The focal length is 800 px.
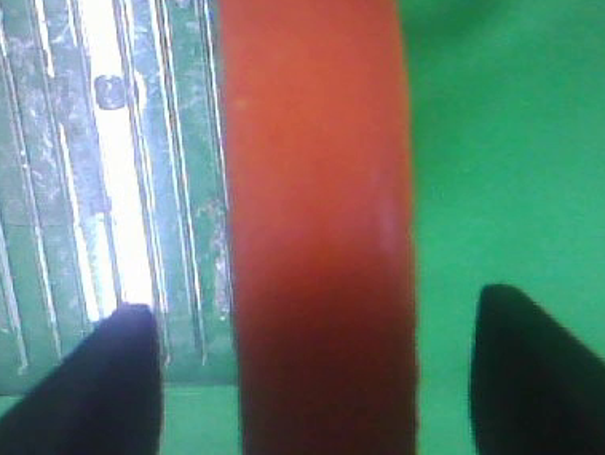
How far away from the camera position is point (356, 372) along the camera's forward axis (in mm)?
84

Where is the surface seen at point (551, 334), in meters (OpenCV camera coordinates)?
(0.031, 0.013, 0.103)

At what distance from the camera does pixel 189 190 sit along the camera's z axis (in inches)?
8.92

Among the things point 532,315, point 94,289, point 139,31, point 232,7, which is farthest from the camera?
point 94,289

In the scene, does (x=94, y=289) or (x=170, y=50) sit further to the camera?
(x=94, y=289)

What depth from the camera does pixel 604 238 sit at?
0.230m

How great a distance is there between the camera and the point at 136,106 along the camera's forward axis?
21.7 cm

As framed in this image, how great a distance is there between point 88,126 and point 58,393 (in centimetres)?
14.0

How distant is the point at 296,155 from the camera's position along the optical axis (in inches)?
3.07

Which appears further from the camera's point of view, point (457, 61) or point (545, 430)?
point (457, 61)

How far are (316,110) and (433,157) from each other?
14.8cm

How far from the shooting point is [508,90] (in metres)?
0.213

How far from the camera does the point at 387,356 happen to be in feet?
0.276

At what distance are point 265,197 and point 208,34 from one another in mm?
140

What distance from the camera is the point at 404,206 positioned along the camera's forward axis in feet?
0.267

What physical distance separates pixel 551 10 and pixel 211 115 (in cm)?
9.5

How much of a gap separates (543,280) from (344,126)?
172 millimetres

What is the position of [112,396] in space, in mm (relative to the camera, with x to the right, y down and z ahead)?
(-22, 20, 97)

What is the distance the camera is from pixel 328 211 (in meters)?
0.079

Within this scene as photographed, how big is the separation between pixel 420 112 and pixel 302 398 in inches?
5.66

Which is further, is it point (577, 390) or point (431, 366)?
point (431, 366)

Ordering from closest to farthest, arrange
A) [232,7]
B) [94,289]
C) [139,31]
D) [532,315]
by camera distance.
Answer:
1. [232,7]
2. [532,315]
3. [139,31]
4. [94,289]

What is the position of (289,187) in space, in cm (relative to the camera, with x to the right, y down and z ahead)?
(-0.1, -0.4, 7.9)
